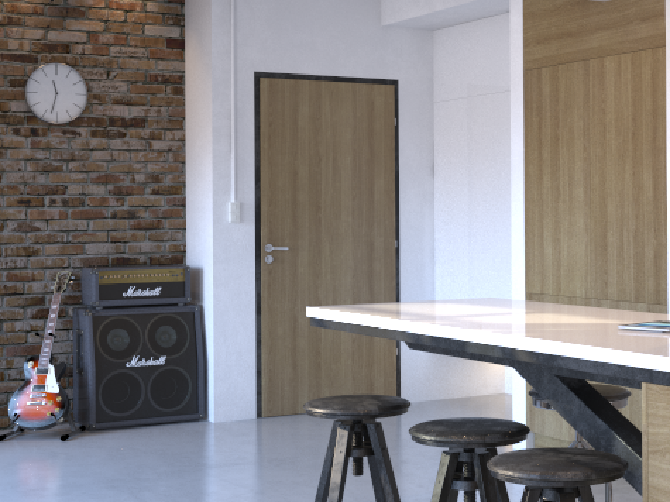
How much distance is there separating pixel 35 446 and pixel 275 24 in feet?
9.35

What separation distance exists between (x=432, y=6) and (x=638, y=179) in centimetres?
238

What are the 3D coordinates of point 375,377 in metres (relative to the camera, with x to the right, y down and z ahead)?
(0.27, 0.82, 8.16)

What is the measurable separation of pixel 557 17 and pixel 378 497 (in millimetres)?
2882

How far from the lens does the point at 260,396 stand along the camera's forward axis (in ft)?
25.7

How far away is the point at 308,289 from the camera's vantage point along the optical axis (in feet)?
26.0

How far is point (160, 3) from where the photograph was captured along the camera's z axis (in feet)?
26.1

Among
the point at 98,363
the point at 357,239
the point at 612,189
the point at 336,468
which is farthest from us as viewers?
the point at 357,239

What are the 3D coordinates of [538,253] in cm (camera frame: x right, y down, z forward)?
(104, 1, 635)

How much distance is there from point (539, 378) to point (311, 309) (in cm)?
102

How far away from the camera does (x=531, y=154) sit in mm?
6385

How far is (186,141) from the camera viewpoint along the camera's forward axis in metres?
8.03

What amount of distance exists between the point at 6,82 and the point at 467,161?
9.22ft

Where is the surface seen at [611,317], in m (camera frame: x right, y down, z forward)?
(0.89, 0.22, 3.98)

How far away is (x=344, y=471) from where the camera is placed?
4.11 metres

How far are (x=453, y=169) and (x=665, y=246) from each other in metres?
2.78

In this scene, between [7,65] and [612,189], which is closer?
[612,189]

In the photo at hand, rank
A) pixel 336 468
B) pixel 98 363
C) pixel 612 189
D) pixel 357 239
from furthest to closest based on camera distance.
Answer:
pixel 357 239, pixel 98 363, pixel 612 189, pixel 336 468

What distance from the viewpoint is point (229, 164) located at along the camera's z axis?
7694 mm

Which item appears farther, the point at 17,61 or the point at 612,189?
the point at 17,61

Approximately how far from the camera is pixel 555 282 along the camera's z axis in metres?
6.22

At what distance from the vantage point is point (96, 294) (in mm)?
7509

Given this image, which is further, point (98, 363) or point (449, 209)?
point (449, 209)
